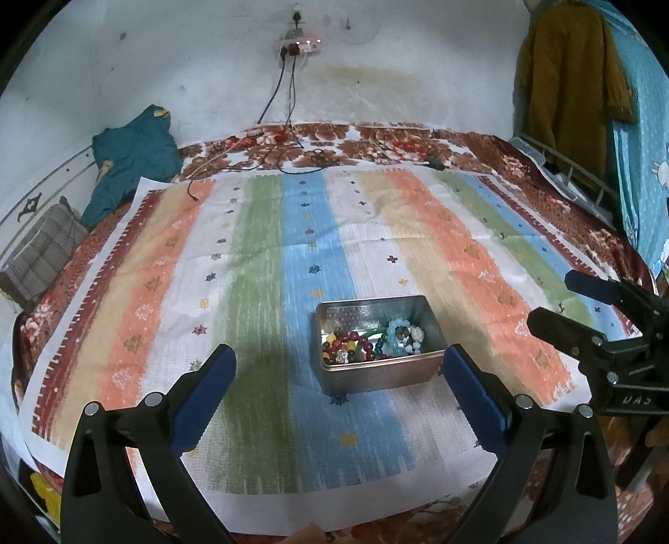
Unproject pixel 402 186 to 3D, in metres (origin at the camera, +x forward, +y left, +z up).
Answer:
(0.719, -0.190, 0.269)

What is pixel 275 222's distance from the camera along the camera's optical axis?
0.555 m

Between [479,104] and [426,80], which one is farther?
[479,104]

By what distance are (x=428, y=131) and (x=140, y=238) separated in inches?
48.00

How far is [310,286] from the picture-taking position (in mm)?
422

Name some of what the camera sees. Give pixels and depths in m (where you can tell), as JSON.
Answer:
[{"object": "metal rack", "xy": [563, 166]}, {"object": "teal garment", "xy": [134, 162], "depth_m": 0.646}, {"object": "floral sheet", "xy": [376, 143], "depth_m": 0.932}, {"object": "striped cloth", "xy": [258, 293], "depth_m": 0.401}, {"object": "plaid pillow", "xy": [42, 255]}, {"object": "wall socket", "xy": [300, 46]}]

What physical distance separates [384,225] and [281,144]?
65.1cm

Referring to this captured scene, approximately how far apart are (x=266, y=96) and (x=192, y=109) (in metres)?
0.340

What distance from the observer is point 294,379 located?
0.298m

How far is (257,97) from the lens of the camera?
2.797 feet

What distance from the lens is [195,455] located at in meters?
0.206

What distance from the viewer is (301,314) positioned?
0.378 m

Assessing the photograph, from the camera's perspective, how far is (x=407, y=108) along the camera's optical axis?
0.971 meters

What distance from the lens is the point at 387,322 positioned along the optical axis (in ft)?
1.163

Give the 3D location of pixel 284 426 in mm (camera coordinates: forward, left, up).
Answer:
(250, 62, -168)

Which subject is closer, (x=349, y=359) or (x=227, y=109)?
(x=349, y=359)

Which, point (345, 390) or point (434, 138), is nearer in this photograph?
point (345, 390)

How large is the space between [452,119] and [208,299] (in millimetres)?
1289
